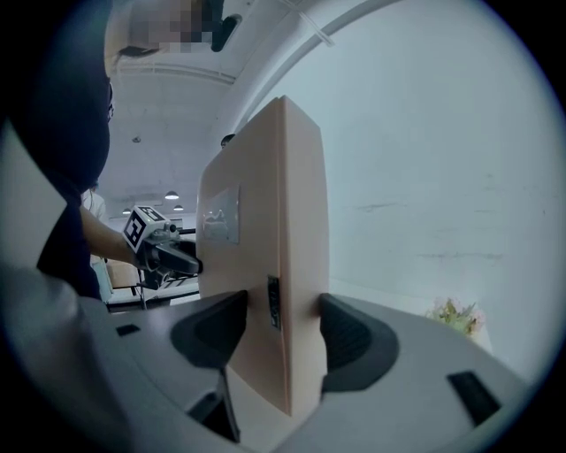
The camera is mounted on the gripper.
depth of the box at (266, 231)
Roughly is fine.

The depth of the box at (266, 231) is 0.1 meters.

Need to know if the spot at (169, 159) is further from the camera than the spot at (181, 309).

yes

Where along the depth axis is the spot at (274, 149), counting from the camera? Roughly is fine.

The spot at (274, 149) is at a depth of 0.1 meters.

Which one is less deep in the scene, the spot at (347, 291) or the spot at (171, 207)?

Measured from the camera, the closer of the spot at (347, 291) and the spot at (171, 207) is the spot at (347, 291).

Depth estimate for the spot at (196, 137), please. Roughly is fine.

In camera coordinates, the spot at (196, 137) has a depth of 3.1 meters.

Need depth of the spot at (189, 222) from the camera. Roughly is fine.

In this image, the depth of the spot at (189, 222) is roughly 5.9 meters.

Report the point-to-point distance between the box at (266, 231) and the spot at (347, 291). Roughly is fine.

The distance of the box at (266, 231) from the spot at (347, 291) is about 0.5 meters.

